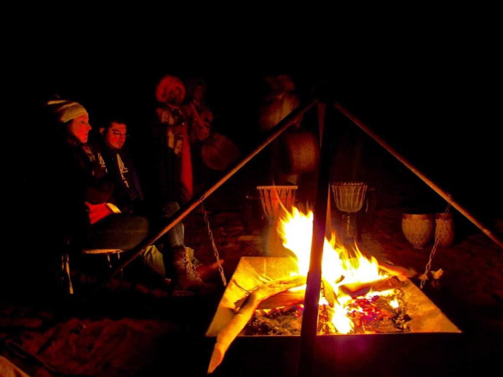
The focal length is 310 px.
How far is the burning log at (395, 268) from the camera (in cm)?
279.1
